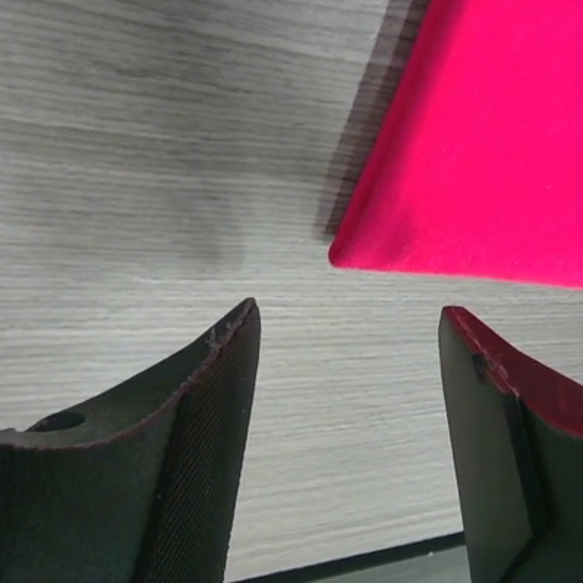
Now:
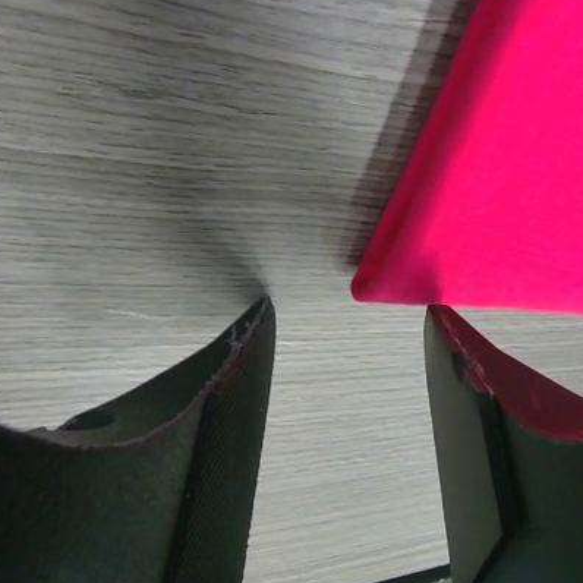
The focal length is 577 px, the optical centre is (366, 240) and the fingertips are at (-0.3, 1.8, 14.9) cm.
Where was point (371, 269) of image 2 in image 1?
[347, 239]
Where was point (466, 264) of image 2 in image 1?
[434, 235]
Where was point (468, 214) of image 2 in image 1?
[433, 188]
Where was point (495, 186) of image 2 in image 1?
[456, 159]
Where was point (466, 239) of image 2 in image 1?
[433, 212]
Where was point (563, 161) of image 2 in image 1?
[518, 136]
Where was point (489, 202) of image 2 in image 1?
[452, 174]
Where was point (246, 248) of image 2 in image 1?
[231, 216]
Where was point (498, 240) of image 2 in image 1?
[462, 211]
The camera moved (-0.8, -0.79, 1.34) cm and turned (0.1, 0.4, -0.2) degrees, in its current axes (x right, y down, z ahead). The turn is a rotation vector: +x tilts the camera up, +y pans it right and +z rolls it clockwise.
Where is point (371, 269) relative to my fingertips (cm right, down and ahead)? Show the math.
In image 1: (347, 239)
Lens distortion: small
Without the rotation = (347, 239) rotated by (-0.1, -0.4, 0.2) degrees = (343, 240)
Shift in y = 240 − 269 = -29 px
Pixels from centre = 240 − 240 = 0 px
Depth = (focal length × move down − pixels from centre × move ahead) / shift = (577 × (-0.79) − 0 × 1.34) / (-29) = (-455.83 − 0) / (-29) = -455.83 / (-29) = 15.7 cm
Right of the camera = (x − centre x) × depth / focal length = (371 − 366) × 15.7 / 577 = 0.1 cm
Down from the camera = (y − centre y) × depth / focal length = (269 − 240) × 15.7 / 577 = 0.8 cm
Offset = (right, down, depth) − fingertips = (0.1, 0.8, 15.7) − (-0.3, 1.8, 14.9) = (0.4, -1.0, 0.8) cm
If I closed now, would that point be between the fingertips? maybe
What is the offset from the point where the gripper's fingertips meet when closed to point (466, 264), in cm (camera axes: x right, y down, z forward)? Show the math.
In image 1: (434, 235)
Lens distortion: small
Without the rotation = (434, 235) rotated by (-0.1, -0.4, 0.2) degrees = (430, 236)
Shift in x = 430 − 466 = -36 px
Pixels from centre = 430 − 366 = 64 px
Depth = (focal length × move right − pixels from centre × move ahead) / shift = (577 × (-0.8) − 64 × 1.34) / (-36) = (-461.6 − 85.76) / (-36) = -547.36 / (-36) = 15.2 cm
Right of the camera = (x − centre x) × depth / focal length = (466 − 366) × 15.2 / 577 = 2.6 cm
Down from the camera = (y − centre y) × depth / focal length = (264 − 240) × 15.2 / 577 = 0.6 cm
Offset = (right, down, depth) − fingertips = (2.6, 0.6, 15.2) − (-0.3, 1.8, 14.9) = (2.9, -1.2, 0.3) cm
If I closed now, would that point be between the fingertips? maybe
